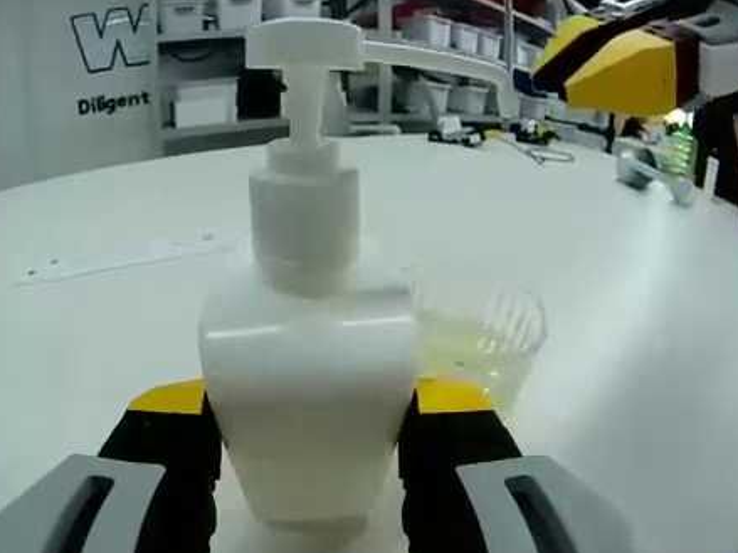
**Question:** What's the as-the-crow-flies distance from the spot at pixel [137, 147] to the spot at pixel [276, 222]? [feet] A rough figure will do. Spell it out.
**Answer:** Nine feet.

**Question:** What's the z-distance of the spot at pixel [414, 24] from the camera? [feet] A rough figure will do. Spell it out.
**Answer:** Eight feet.

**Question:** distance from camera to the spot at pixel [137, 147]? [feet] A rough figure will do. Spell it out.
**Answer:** Seven feet.

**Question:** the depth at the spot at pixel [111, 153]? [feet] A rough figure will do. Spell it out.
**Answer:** Six feet.

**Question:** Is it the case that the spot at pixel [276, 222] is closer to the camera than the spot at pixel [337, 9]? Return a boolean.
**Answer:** True

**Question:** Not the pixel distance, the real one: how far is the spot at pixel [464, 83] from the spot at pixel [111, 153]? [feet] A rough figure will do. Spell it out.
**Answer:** Twelve feet.

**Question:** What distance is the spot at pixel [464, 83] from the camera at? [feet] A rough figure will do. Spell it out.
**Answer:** Eleven feet.

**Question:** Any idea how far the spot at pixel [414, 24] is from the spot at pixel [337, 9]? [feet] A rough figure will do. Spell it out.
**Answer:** Two feet.

